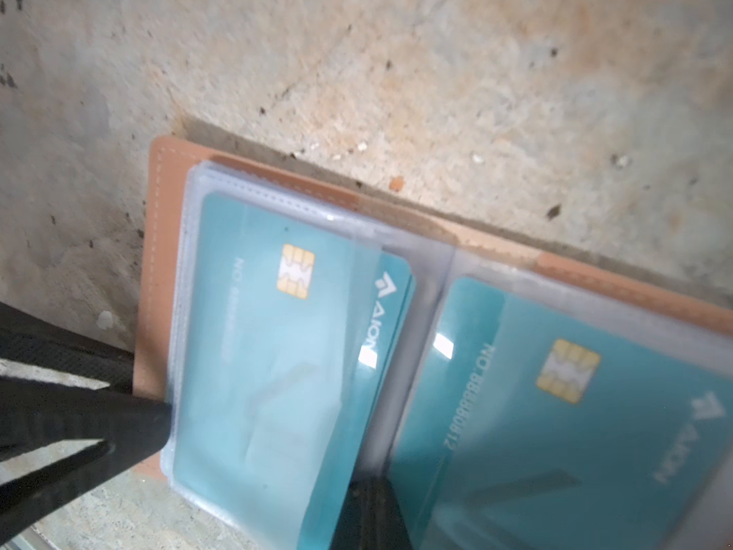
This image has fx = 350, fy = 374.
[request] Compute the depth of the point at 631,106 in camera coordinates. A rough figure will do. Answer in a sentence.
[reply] The camera sees the point at 631,106 at a depth of 7 centimetres.
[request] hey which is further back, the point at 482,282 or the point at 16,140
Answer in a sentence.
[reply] As for the point at 482,282 and the point at 16,140, the farther away is the point at 16,140.
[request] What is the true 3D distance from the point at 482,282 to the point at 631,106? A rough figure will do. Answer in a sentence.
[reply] The point at 482,282 and the point at 631,106 are 4 centimetres apart.
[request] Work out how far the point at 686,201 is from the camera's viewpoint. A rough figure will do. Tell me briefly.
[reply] The depth of the point at 686,201 is 7 centimetres.
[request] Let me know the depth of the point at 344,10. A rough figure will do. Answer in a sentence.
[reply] The distance from the camera to the point at 344,10 is 9 centimetres.
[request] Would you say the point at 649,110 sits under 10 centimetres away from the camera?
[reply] yes
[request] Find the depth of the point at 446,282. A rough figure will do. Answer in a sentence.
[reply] Along the camera's viewing axis, the point at 446,282 is 8 centimetres out.
